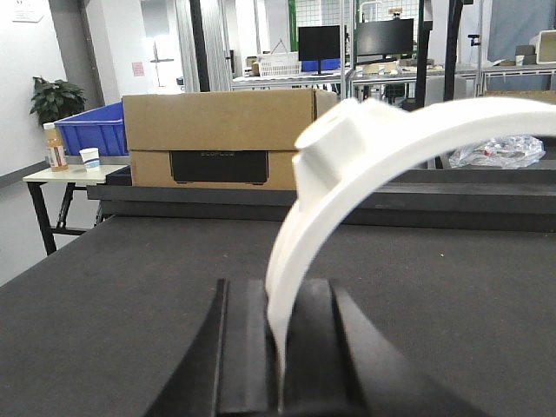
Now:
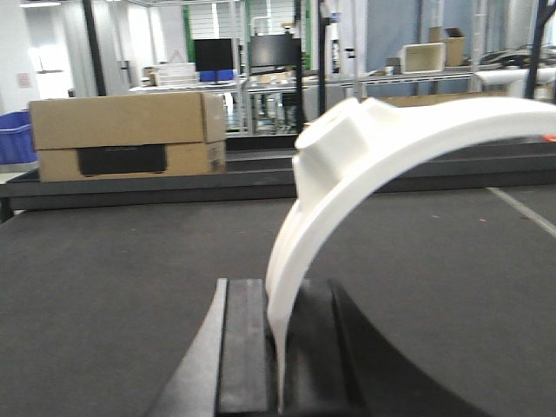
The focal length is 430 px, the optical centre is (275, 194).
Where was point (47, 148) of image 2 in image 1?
[139, 149]
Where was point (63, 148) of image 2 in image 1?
[155, 149]
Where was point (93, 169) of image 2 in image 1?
[186, 176]
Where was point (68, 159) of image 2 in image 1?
[160, 162]
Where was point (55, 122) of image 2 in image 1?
[149, 120]
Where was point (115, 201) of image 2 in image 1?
[207, 213]
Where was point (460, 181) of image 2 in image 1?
out of view
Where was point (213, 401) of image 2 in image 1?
on the gripper
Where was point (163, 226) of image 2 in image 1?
[259, 253]
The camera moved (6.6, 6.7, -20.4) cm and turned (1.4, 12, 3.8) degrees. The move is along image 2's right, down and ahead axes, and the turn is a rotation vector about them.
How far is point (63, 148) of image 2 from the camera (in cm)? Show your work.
Match in image 1: (155, 149)
Lens distortion: small
Corrected for the turn = (155, 149) rotated by (-1.4, -12, -3.8) degrees = (48, 168)
Shift in y = 168 - 148 = 20 px
Pixels from centre = 168 - 194 = -26 px
Depth = (focal length * move down - pixels from centre * move ahead) / shift = (430 * 6.7 - (-26) * (-20.4)) / 20 = (2881 - 530.4) / 20 = 2350.6 / 20 = 117.5 cm
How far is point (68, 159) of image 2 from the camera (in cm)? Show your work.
Match in image 1: (160, 162)
Lens distortion: small
Corrected for the turn = (160, 162) rotated by (-1.4, -12, -3.8) degrees = (55, 182)
Shift in y = 182 - 159 = 23 px
Pixels from centre = 182 - 194 = -12 px
Depth = (focal length * move down - pixels from centre * move ahead) / shift = (430 * 6.7 - (-12) * (-20.4)) / 23 = (2881 - 244.8) / 23 = 2636.2 / 23 = 114.6 cm
